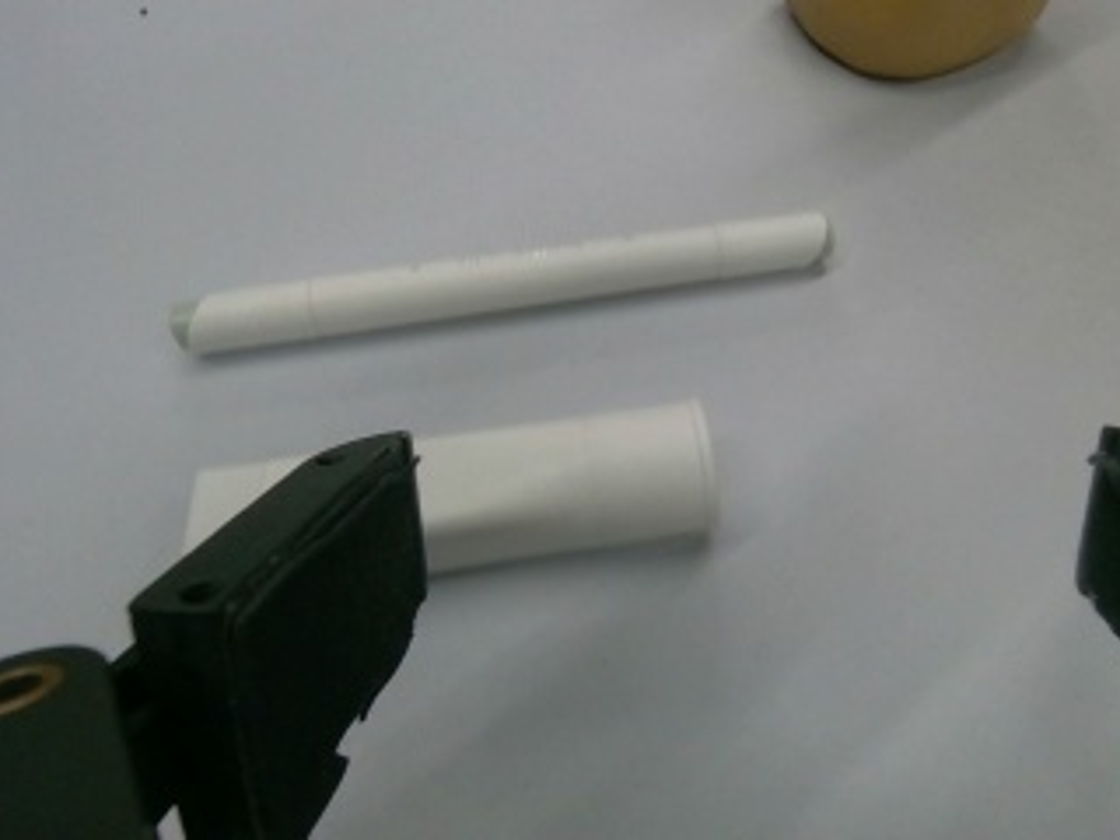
The longest visible dimension of the thin stick seen at (x=509, y=278) is 14.5 centimetres.
The thick tube seen at (x=544, y=484) appears at a camera distance of 12.6 centimetres.
In the real scene, the thick tube seen at (x=544, y=484) and the thin stick seen at (x=509, y=278) are separated by 6.0 centimetres, point to point.
A grasp on the thin stick seen at (x=509, y=278) requires a jaw opening of about 1.2 centimetres.
From the lens, the thin stick seen at (x=509, y=278) is about 16.6 centimetres away.
